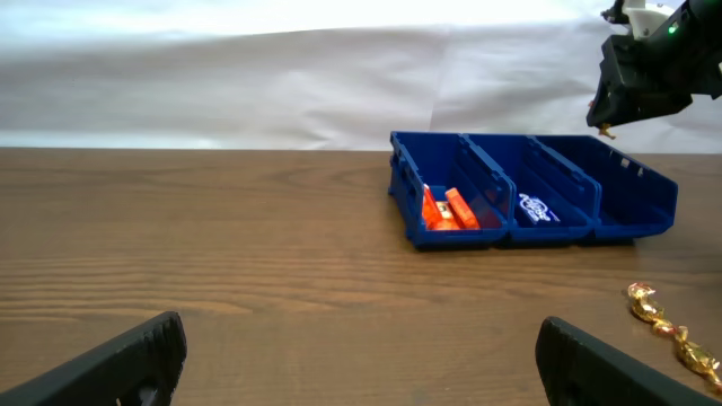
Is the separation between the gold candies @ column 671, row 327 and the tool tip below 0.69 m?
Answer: yes
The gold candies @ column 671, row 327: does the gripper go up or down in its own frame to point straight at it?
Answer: down
